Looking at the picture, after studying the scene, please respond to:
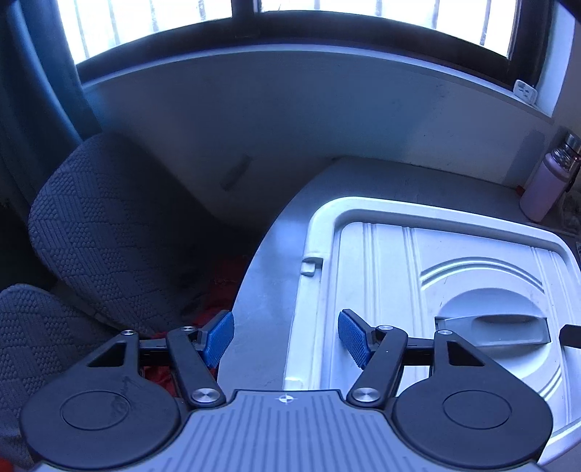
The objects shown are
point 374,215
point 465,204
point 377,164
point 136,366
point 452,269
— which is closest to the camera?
point 136,366

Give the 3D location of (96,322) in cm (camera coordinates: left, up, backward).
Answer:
(41.5, -16.2, -46.1)

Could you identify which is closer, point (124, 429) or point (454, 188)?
point (124, 429)

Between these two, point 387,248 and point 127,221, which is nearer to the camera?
point 387,248

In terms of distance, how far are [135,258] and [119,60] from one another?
568mm

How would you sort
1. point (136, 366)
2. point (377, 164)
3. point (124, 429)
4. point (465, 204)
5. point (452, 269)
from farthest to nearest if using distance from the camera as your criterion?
1. point (377, 164)
2. point (465, 204)
3. point (452, 269)
4. point (136, 366)
5. point (124, 429)

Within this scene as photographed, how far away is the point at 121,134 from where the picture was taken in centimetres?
56.2

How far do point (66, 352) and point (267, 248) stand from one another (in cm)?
46.2

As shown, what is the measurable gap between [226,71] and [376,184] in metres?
0.40

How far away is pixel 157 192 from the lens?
65.7cm

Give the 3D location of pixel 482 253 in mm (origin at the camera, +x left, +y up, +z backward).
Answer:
(-171, -6, -197)

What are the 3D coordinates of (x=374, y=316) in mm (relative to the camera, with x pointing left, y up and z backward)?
(-56, -46, -171)

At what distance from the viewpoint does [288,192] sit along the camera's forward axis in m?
0.72

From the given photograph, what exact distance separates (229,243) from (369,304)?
708 millimetres

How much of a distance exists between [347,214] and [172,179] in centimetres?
64.3

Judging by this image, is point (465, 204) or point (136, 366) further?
point (465, 204)

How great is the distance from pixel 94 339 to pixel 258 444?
23.49 inches

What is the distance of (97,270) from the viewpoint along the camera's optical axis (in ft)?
1.52

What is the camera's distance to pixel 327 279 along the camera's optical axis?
0.19 meters

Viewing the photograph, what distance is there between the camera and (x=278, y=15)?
45.9 cm

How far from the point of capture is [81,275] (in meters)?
0.43

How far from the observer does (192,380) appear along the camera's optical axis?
0.06 meters

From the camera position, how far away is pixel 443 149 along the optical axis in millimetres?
534
